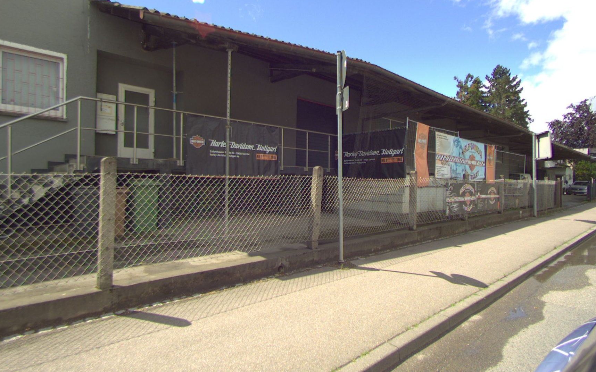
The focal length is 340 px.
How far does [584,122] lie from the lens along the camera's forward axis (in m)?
67.5

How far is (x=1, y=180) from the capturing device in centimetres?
662

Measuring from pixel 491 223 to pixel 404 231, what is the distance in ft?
16.7

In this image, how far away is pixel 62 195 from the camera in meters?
3.08

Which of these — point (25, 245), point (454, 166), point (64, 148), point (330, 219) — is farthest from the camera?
point (454, 166)

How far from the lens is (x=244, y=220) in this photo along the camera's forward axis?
8.91 metres

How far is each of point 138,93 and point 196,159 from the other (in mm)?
4303

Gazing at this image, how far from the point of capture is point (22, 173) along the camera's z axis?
695cm

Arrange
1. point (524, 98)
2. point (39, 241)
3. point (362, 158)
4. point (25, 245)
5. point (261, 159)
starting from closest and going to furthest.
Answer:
point (25, 245)
point (39, 241)
point (261, 159)
point (362, 158)
point (524, 98)

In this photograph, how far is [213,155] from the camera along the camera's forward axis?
8176 mm

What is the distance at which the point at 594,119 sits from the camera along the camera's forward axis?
210 ft

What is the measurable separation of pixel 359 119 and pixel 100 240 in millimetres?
11422

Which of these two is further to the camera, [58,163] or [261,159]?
[261,159]

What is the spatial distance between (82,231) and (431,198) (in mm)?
9086

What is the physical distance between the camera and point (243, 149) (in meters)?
8.74

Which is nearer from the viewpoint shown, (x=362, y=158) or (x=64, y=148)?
(x=64, y=148)

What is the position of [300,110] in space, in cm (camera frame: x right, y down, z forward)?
(9, -272, 1286)

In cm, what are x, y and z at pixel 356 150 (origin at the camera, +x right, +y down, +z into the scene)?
(173, -103, 1036)

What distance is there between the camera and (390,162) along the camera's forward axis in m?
9.76

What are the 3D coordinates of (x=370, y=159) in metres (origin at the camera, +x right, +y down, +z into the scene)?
(2.14, -0.77, 10.21)

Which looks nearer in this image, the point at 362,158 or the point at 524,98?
the point at 362,158

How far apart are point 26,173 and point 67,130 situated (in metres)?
1.18

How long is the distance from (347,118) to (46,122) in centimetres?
1037
